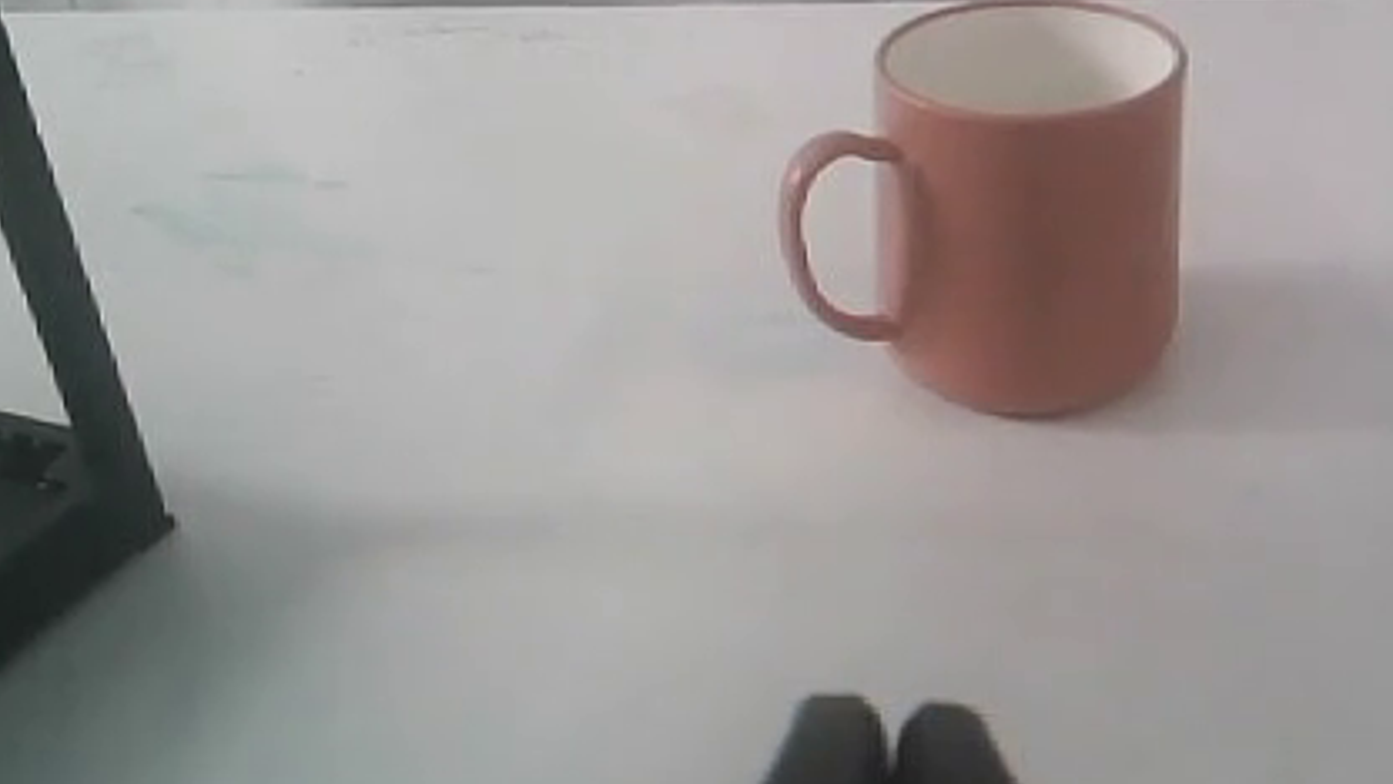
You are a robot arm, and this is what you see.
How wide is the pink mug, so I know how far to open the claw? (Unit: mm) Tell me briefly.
About 106 millimetres across.
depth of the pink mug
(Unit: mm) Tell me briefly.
414 millimetres or so.
